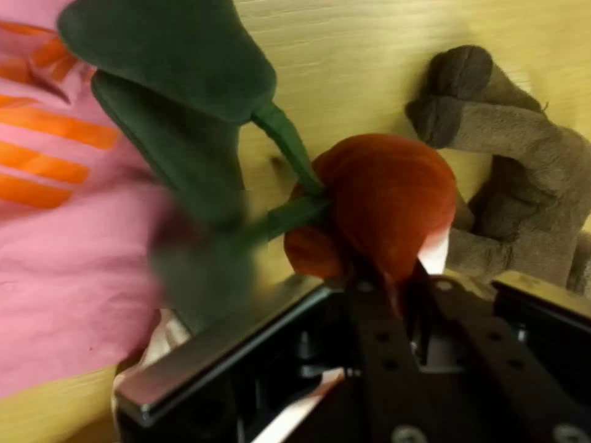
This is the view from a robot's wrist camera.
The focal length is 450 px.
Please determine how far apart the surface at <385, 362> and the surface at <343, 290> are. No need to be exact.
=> about 4 centimetres
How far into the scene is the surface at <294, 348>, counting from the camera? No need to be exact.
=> about 11 centimetres
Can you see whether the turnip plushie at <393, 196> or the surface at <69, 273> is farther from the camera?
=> the surface at <69, 273>
